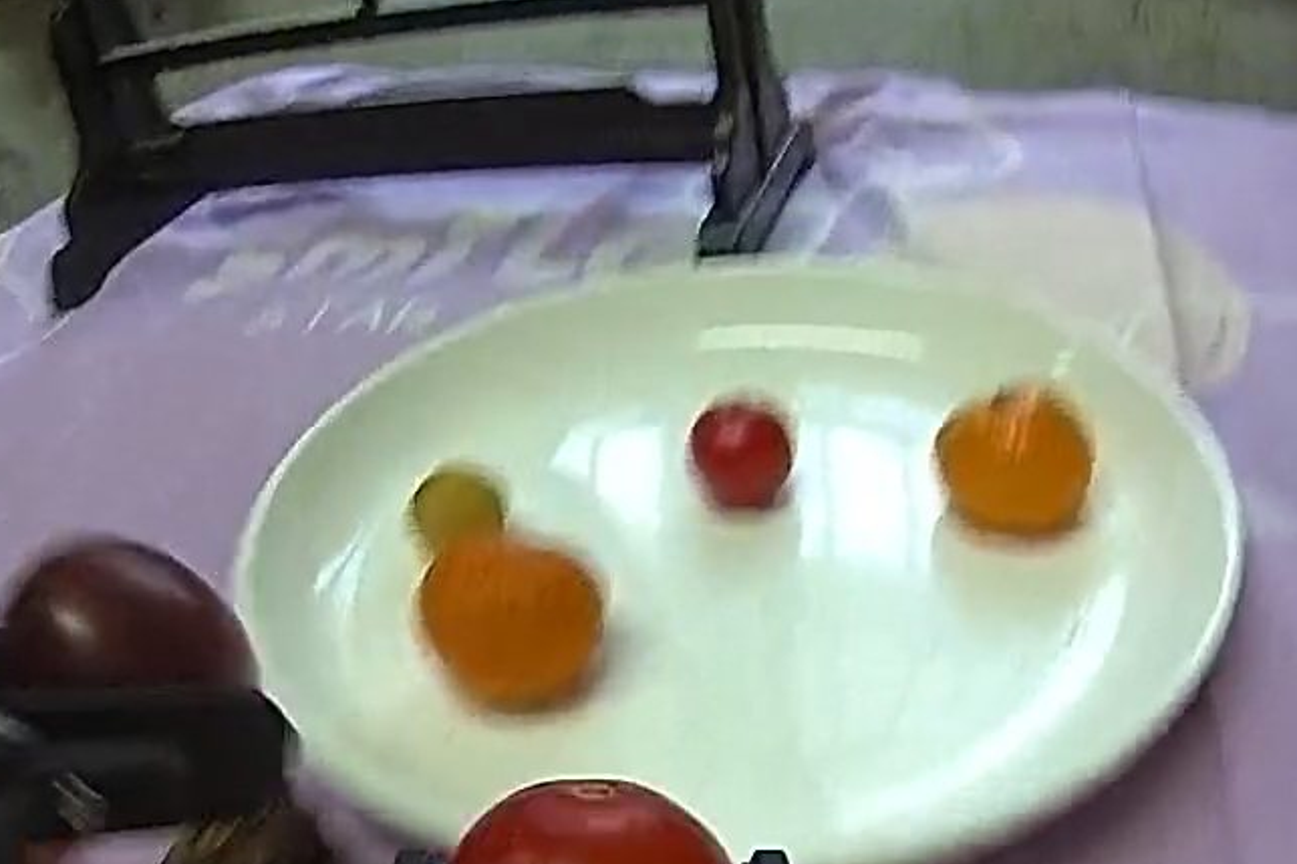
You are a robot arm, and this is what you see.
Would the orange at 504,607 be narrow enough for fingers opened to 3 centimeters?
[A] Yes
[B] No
[B]
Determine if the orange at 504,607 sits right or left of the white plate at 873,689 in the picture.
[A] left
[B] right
[A]
